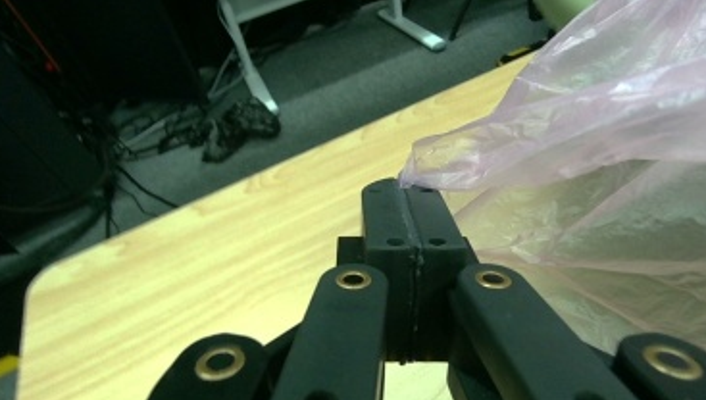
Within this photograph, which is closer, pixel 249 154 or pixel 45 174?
pixel 45 174

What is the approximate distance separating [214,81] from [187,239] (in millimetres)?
1669

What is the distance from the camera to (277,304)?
0.297m

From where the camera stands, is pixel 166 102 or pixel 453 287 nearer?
pixel 453 287

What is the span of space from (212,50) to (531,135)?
1.951 meters

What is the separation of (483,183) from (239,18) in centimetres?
183.8

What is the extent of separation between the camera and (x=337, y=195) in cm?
36.5

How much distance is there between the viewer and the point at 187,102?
1.626m

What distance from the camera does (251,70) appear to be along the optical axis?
5.992 feet

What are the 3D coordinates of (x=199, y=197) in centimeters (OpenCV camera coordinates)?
(-50.9, -0.9, 139.8)

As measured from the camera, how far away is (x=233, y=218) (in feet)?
1.202

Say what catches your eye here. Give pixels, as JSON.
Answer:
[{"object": "film", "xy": [631, 104]}]

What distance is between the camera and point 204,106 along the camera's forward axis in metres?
1.751

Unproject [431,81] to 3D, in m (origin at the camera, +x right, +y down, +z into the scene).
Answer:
(0.312, -0.466, 1.647)

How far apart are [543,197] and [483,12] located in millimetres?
2138

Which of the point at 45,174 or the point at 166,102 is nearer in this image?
the point at 45,174

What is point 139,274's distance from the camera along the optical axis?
33.9cm

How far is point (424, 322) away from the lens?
8.5 cm
